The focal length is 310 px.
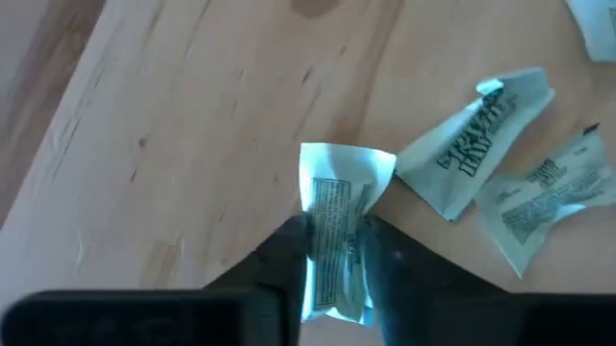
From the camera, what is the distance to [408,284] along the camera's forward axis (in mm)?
68

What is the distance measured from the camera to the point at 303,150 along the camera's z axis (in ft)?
0.35

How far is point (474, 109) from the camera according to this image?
0.11 m

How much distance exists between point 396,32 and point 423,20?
11mm

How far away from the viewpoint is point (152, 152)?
10.7 cm

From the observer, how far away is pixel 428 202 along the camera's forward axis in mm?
112

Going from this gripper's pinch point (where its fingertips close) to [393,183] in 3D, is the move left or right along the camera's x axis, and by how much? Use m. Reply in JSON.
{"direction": "right", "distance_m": 0.020}

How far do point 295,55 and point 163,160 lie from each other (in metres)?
0.06

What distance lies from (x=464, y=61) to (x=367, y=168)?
5.7cm

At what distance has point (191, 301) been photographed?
0.04 m

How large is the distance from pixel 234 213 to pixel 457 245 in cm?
8.3

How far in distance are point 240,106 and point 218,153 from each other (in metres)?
0.02

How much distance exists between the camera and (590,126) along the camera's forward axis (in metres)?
0.12

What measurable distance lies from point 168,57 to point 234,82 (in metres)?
0.02

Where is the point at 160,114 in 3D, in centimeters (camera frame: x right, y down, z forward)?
(-5.2, -2.1, 10.8)

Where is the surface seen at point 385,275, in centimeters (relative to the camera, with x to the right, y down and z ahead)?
(2.0, 2.6, 8.1)

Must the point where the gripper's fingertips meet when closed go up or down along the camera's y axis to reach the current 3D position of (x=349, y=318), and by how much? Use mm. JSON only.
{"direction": "down", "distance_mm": 29}

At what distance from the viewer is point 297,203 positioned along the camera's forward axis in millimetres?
111

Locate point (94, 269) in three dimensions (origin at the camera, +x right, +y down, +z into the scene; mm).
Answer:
(-74, 32, 106)

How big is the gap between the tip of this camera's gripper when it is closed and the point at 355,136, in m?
0.03

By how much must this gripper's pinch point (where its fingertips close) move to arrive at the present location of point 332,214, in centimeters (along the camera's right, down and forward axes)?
(-0.3, -0.6, -0.5)

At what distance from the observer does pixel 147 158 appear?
4.22 inches
